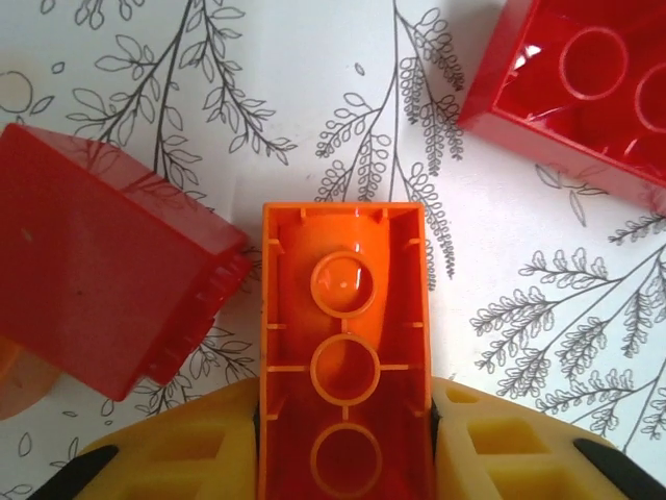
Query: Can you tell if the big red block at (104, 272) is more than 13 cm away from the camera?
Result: nope
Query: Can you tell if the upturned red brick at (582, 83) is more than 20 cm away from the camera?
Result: nope
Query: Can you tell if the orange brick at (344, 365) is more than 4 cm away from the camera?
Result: yep
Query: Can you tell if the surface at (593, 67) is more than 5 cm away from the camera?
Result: yep
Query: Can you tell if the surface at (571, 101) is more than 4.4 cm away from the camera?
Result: yep
